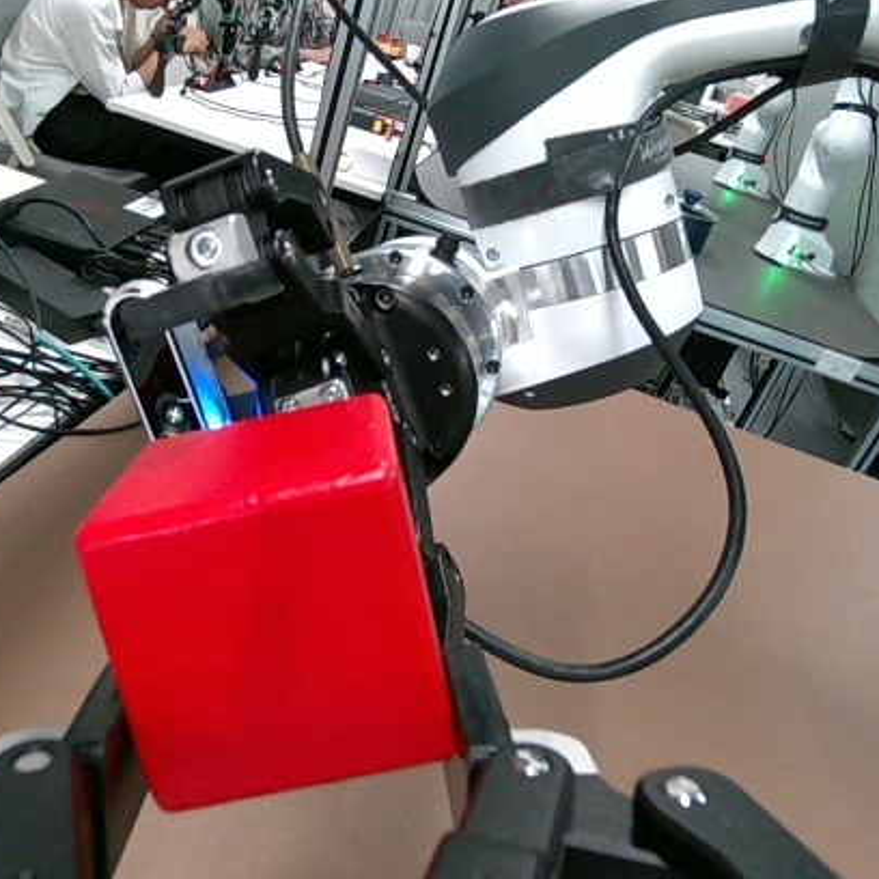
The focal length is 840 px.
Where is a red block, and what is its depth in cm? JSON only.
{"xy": [253, 571], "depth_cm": 12.3}
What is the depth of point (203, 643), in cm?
12.5
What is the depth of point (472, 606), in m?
0.752
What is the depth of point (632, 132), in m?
0.339
